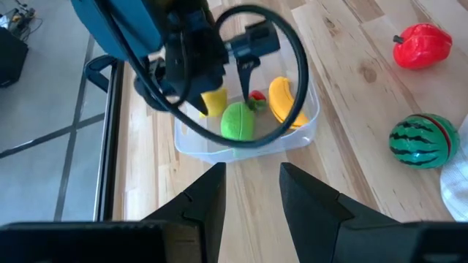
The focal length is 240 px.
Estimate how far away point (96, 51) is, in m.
2.471
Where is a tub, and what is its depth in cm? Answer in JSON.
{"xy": [276, 148], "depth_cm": 34.5}
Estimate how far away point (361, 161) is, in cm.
30.3
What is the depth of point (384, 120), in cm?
31.4
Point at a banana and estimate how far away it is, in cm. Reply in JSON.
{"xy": [284, 102], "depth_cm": 34.3}
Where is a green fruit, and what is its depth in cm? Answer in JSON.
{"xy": [237, 121], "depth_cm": 35.2}
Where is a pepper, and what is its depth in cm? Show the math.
Position in the image: (422, 46)
Endpoints: (412, 25), (430, 65)
Size in pixels = sqrt((430 - 412)^2 + (65 - 25)^2) = 44 px
Real size ≈ 5.8 cm
Distance from the camera = focal length * real size / size in pixels = 240 * 5.8 / 44 = 31.6 cm
